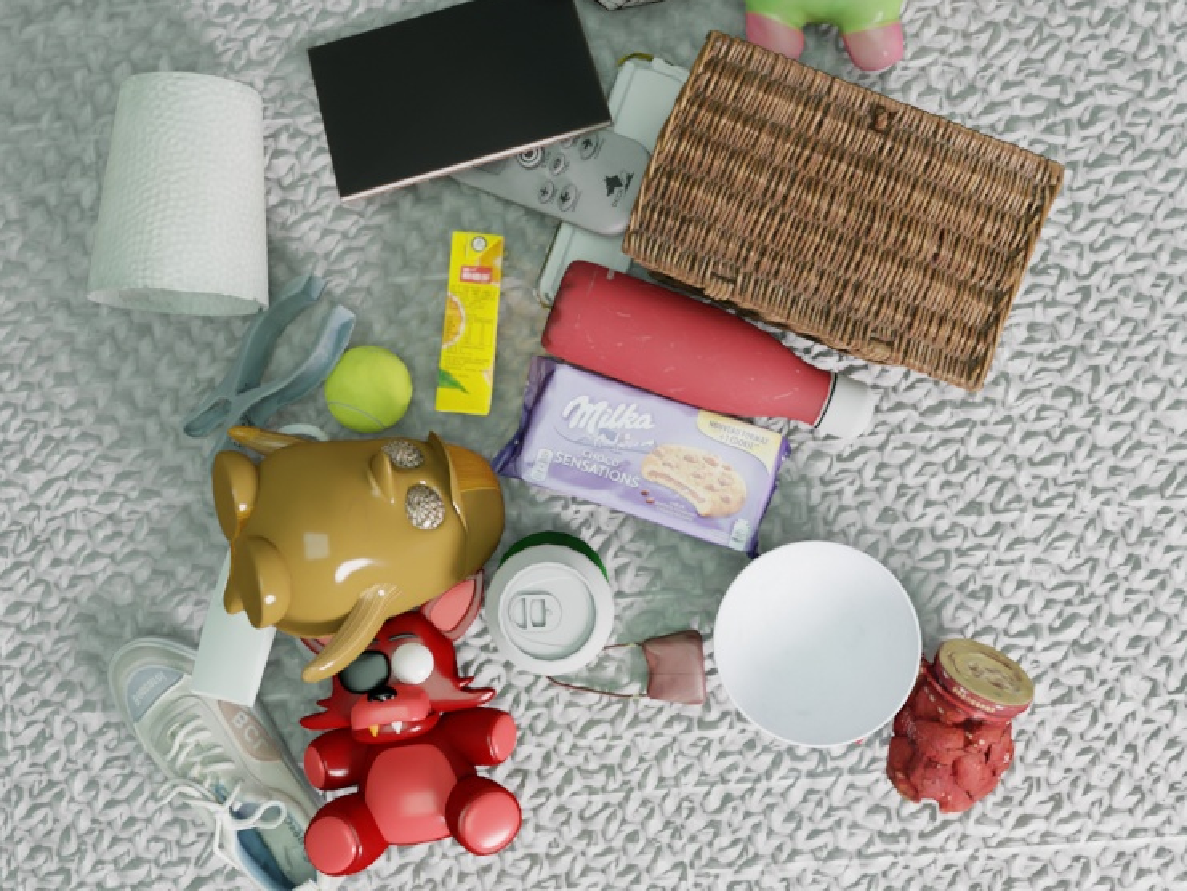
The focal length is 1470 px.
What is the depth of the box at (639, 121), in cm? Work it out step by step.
Opposite edges: (644, 54), (548, 307)
Physical span parallel to the image plane ≈ 20.5 cm
Span in the image = √((644 − 548)² + (307 − 54)²) = 271 px
Distance from the camera = focal length × physical span / span in the image = 1470 × 20.5 / 271 = 111.2 cm
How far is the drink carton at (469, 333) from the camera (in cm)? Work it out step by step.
Opposite edges: (477, 232), (462, 414)
Physical span parallel to the image plane ≈ 13.7 cm
Span in the image = √((477 − 462)² + (414 − 232)²) = 183 px
Distance from the camera = focal length × physical span / span in the image = 1470 × 13.7 / 183 = 110.0 cm
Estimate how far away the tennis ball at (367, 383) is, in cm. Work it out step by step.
Opposite edges: (322, 389), (413, 389)
Physical span parallel to the image plane ≈ 6.8 cm
Span in the image = 413 − 322 = 91 px
Distance from the camera = focal length × physical span / span in the image = 1470 × 6.8 / 91 = 109.8 cm
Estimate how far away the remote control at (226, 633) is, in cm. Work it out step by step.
Opposite edges: (229, 559), (192, 690)
Physical span parallel to the image plane ≈ 10.1 cm
Span in the image = √((229 − 192)² + (690 − 559)²) = 136 px
Distance from the camera = focal length × physical span / span in the image = 1470 × 10.1 / 136 = 109.2 cm
